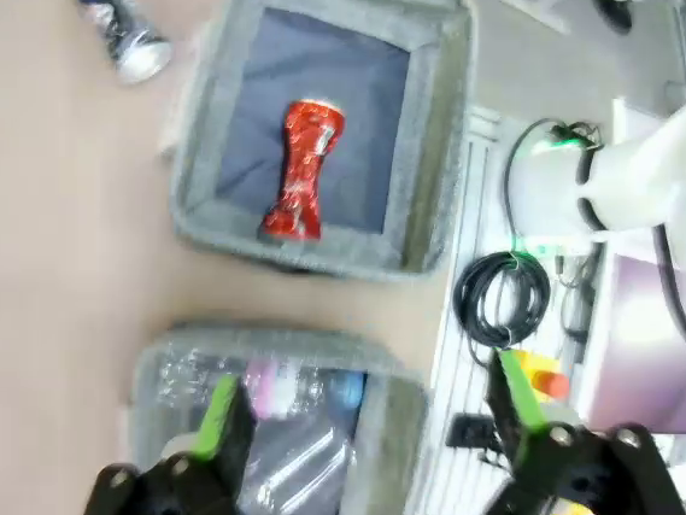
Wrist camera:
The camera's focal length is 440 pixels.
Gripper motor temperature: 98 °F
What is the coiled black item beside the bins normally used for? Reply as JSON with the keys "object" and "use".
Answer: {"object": "cable", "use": "carrying power or data between devices"}
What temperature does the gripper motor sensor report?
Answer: 98 °F
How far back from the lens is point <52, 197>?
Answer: About 12.8 inches.
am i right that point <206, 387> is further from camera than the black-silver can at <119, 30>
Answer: Yes
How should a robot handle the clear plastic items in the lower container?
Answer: Grip gently to avoid crushing them
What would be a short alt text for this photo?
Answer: Robot gripper above two grey bins
